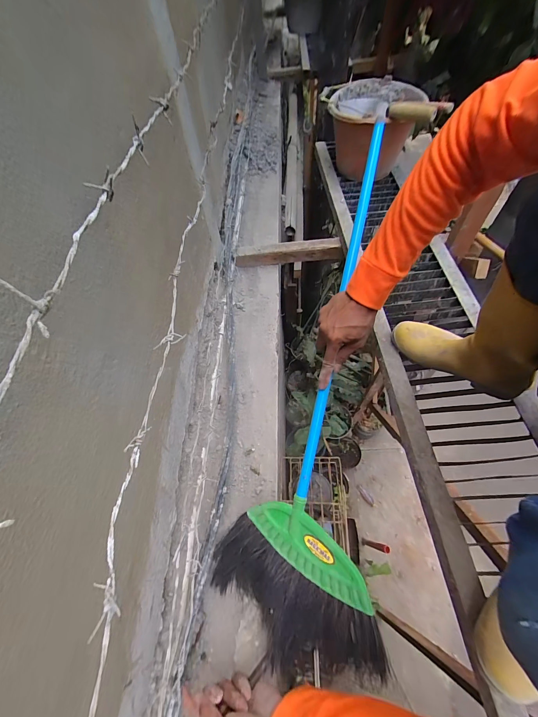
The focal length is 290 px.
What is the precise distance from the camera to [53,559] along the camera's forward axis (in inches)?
10.30

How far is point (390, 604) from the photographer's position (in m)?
1.890

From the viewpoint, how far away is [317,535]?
0.484 metres

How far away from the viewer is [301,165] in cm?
168.1

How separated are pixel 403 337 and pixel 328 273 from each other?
5.372 ft

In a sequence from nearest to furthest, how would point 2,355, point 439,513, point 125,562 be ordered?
point 2,355, point 125,562, point 439,513

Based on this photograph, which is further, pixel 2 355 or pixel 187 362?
pixel 187 362

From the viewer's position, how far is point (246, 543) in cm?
52.7

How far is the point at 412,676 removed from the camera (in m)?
1.664

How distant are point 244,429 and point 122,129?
576mm

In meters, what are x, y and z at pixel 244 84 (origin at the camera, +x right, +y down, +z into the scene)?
(-0.126, -1.437, 1.519)

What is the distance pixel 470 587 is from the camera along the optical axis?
1.447ft

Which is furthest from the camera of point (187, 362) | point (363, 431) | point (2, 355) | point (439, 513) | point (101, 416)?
point (363, 431)

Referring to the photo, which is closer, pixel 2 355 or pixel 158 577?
pixel 2 355

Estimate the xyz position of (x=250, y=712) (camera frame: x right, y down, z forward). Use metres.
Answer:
(-0.024, 0.467, 0.383)

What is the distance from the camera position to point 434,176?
0.364m

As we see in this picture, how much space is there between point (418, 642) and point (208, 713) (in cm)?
149.6

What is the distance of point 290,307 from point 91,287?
1671mm

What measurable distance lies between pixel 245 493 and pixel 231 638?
0.230 metres

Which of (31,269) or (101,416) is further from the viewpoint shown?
(101,416)

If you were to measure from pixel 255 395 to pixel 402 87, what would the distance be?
3.466ft

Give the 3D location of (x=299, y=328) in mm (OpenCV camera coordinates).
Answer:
(210, -205, 2014)

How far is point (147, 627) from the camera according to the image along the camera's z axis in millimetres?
429
